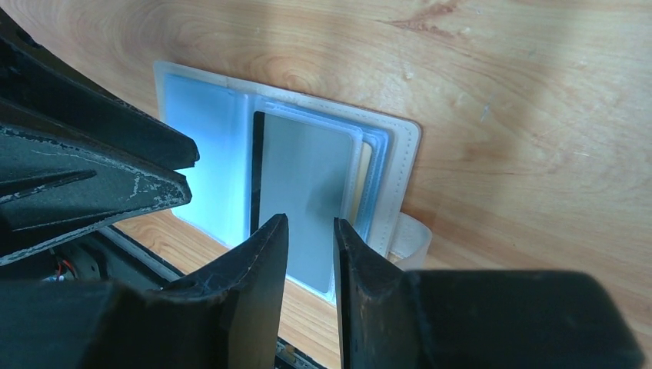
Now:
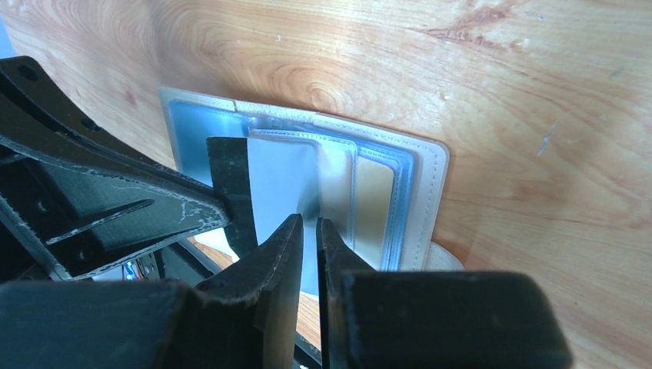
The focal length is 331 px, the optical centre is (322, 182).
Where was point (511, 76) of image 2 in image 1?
[458, 57]
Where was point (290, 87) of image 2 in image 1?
[266, 75]
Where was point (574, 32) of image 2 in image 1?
[502, 23]
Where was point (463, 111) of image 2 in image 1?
[421, 88]
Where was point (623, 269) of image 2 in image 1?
[545, 208]
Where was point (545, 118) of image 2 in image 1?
[485, 90]
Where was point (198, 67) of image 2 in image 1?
[170, 59]
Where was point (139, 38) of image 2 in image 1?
[102, 31]
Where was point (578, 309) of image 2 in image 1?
[516, 249]
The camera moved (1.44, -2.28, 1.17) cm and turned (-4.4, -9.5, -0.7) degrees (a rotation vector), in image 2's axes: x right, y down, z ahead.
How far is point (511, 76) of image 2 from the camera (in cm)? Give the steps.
In image 1: (458, 57)
Lens distortion: small
Without the rotation = (458, 57) rotated by (4.4, 9.5, 0.7) degrees = (536, 16)
Shift in y = 16 - 76 = -60 px
Pixels from centre = 16 - 182 = -166 px
Depth = (focal length × move down - pixels from centre × move ahead) / shift = (331 × (-2.28) - (-166) × 1.17) / (-60) = (-754.68 - (-194.22)) / (-60) = -560.46 / (-60) = 9.3 cm
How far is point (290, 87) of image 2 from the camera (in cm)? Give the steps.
In image 1: (266, 75)
Lens distortion: small
Without the rotation = (266, 75) rotated by (4.4, 9.5, 0.7) degrees = (322, 47)
Shift in y = 47 - 87 = -40 px
Pixels from centre = 47 - 182 = -135 px
Depth = (focal length × move down - pixels from centre × move ahead) / shift = (331 × (-2.28) - (-135) × 1.17) / (-40) = (-754.68 - (-157.95)) / (-40) = -596.73 / (-40) = 14.9 cm
